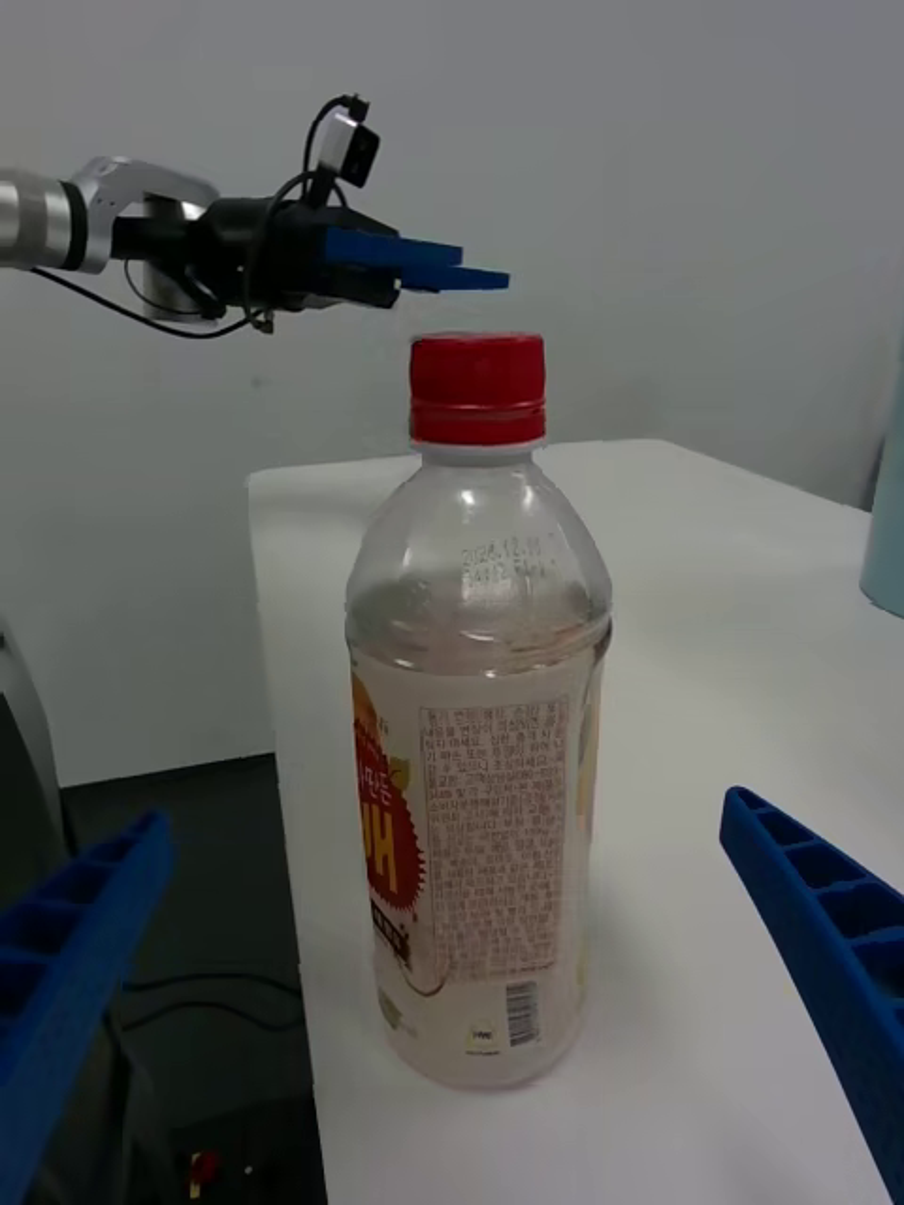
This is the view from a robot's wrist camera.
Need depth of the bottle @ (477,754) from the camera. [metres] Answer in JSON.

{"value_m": 0.172}

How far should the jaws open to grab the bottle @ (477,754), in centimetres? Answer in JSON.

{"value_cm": 6.3}

